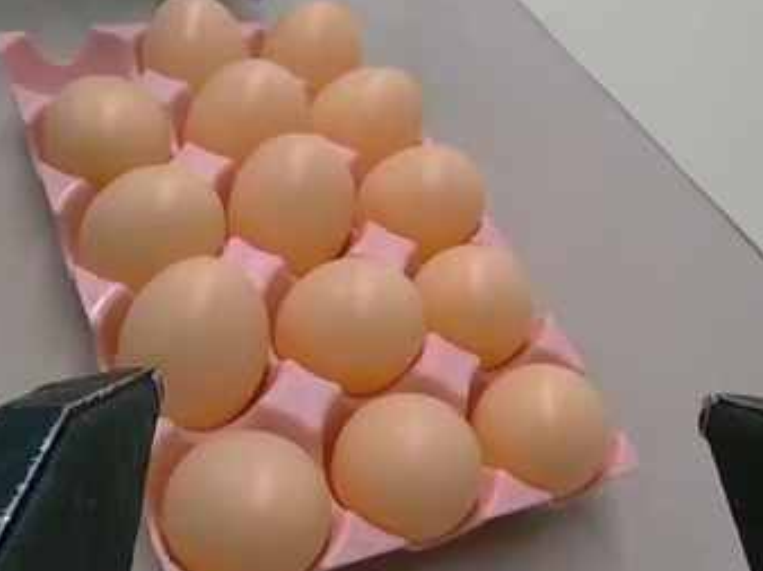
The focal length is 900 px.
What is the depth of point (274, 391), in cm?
23.2
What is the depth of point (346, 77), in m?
0.323
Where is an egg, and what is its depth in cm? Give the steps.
Pixel: (242, 513)
Opposite edges: (168, 482), (327, 541)
Size in pixels = sqrt((327 - 168)^2 + (541 - 482)^2) = 170 px
True size ≈ 4.0 cm
Distance = focal length * true size / size in pixels = 900 * 4.0 / 170 = 21.2 cm
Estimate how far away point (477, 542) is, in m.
0.252
